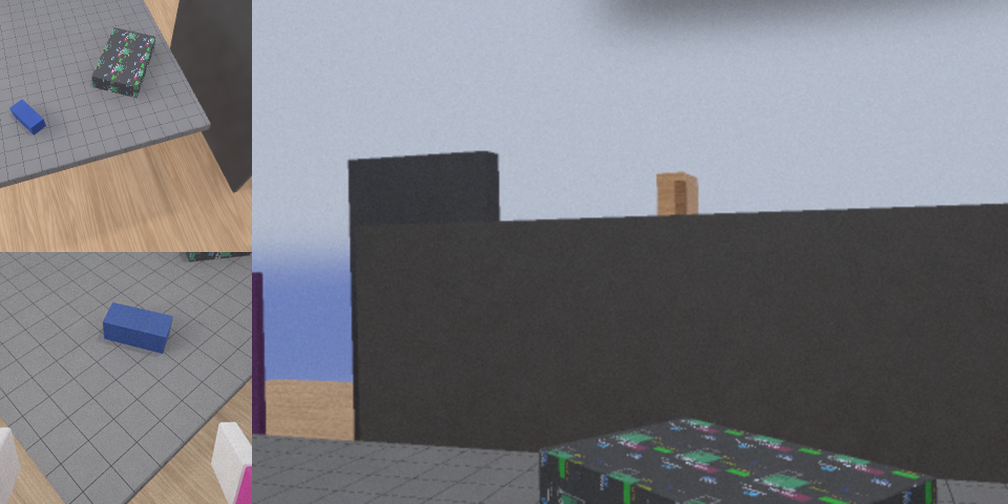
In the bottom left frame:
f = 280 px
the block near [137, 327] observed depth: 14 inches
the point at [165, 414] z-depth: 13 inches
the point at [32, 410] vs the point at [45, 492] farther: the point at [45, 492]
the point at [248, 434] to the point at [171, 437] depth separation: 34 inches
